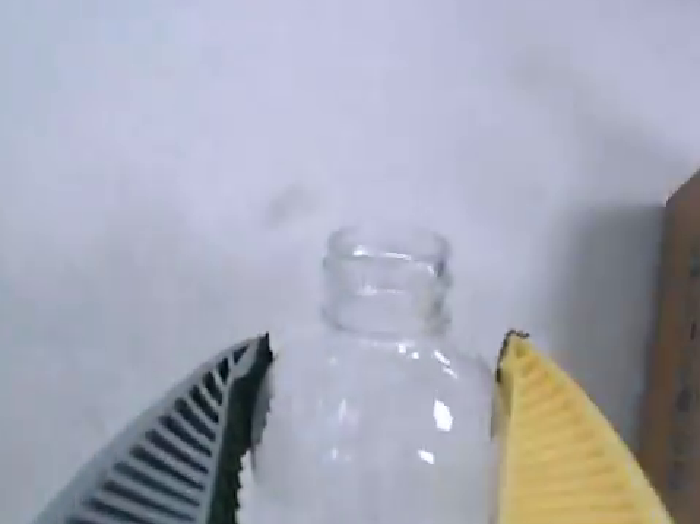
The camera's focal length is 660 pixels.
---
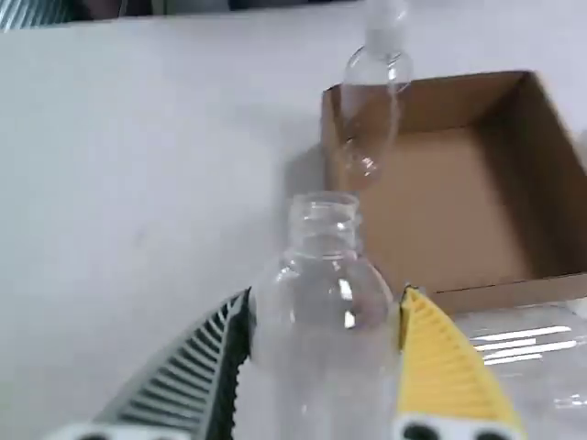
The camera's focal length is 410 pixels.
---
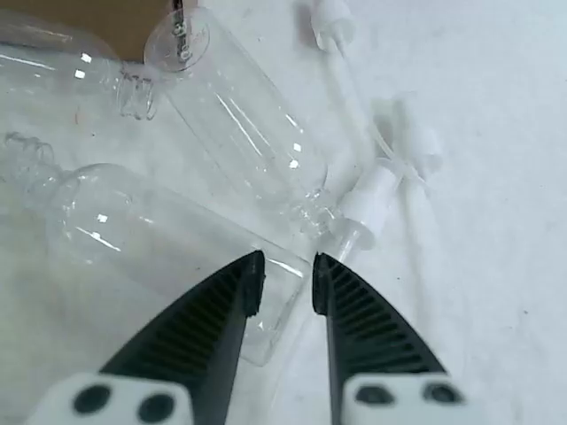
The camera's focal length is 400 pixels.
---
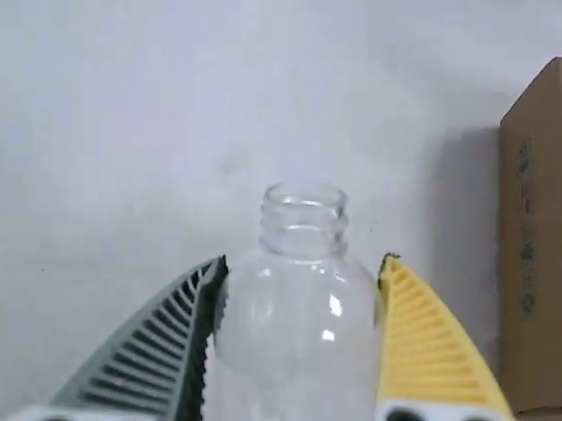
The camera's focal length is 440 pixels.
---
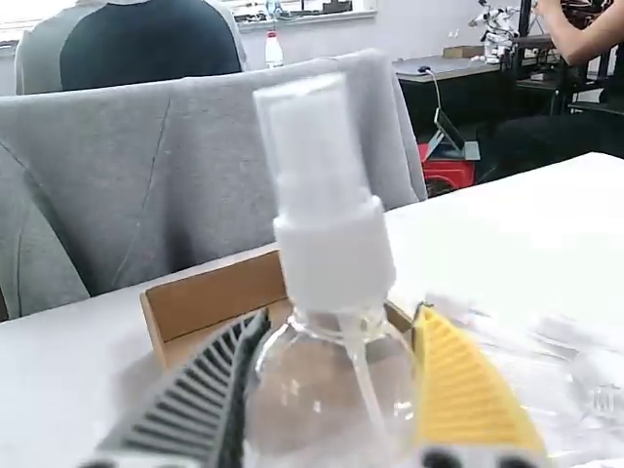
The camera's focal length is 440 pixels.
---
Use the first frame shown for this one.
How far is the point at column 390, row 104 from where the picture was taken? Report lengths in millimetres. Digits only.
269

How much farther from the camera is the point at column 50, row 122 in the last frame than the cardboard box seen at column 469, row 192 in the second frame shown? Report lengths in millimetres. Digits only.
122

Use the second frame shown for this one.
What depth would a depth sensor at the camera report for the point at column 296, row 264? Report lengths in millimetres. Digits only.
109

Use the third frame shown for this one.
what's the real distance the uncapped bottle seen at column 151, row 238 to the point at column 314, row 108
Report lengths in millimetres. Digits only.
112

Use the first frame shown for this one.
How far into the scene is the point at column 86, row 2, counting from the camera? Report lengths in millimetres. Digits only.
265

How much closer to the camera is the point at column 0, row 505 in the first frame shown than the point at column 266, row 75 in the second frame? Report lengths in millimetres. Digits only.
194

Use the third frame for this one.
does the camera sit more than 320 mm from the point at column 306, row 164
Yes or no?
no

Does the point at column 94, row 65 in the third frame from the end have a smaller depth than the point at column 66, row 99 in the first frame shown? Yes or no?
yes

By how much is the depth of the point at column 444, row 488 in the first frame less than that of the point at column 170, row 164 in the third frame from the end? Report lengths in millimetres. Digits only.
87

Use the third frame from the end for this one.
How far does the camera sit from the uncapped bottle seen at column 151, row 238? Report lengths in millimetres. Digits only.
168

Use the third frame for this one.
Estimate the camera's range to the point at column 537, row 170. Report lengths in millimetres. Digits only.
230

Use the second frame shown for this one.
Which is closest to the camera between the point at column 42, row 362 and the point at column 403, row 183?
point at column 42, row 362

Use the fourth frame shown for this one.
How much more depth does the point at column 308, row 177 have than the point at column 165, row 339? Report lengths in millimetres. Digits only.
138

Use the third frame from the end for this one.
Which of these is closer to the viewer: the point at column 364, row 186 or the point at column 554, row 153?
point at column 364, row 186

